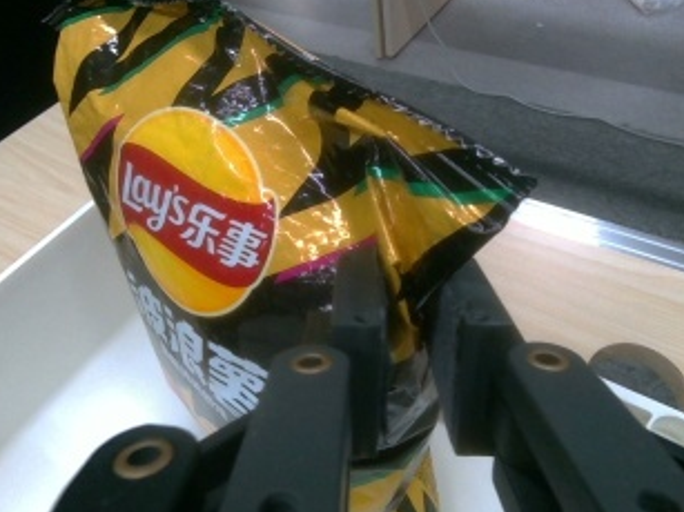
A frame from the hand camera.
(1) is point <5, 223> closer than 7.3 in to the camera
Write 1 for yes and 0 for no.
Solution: 0
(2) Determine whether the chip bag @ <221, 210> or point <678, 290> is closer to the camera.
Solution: The chip bag @ <221, 210>.
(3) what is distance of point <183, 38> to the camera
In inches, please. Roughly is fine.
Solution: 5 in.
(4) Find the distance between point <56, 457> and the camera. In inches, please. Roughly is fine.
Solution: 10 in.
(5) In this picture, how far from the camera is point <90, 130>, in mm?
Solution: 152 mm.
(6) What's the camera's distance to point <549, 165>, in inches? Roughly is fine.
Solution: 48 in.
